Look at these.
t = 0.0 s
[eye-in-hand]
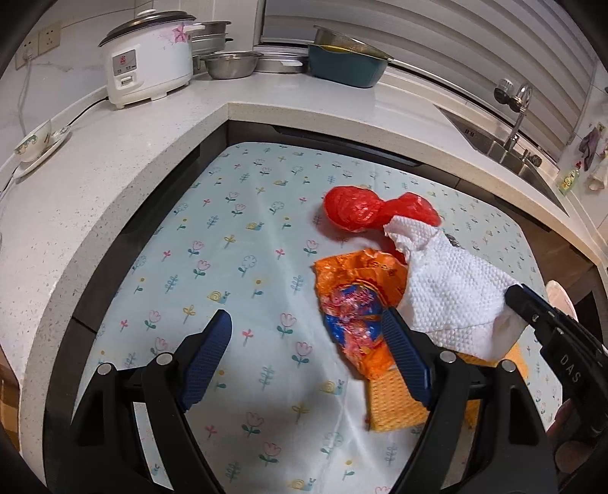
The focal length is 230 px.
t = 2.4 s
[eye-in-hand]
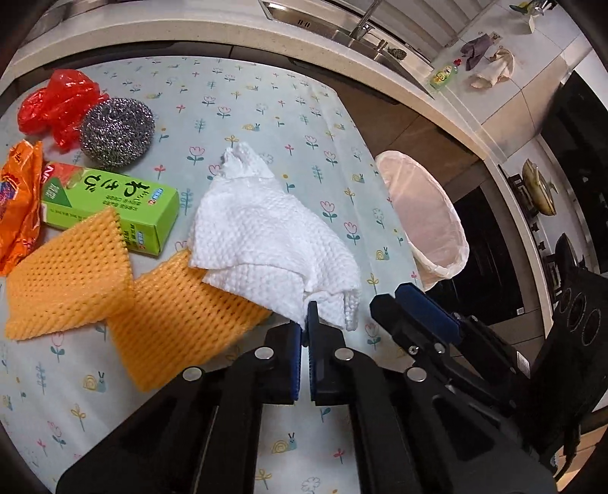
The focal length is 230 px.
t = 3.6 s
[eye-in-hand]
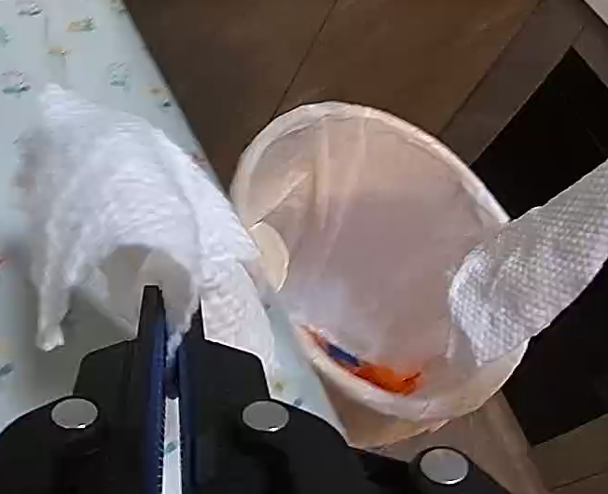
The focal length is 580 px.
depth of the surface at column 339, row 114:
17.4 inches.
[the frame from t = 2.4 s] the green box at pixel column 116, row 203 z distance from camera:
4.4 inches.
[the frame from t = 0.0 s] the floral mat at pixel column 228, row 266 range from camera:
9.4 inches.
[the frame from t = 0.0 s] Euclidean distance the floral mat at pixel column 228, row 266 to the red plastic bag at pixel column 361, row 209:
6.0 inches.
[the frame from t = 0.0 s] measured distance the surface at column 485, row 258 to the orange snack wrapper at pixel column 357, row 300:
10.2 inches.
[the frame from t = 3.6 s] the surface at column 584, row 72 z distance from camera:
35.0 inches.
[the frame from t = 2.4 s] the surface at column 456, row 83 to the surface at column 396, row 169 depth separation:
12.8 inches.
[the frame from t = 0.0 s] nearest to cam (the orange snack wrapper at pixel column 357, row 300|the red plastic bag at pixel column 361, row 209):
The orange snack wrapper.
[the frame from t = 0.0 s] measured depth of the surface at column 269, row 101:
14.9 inches.
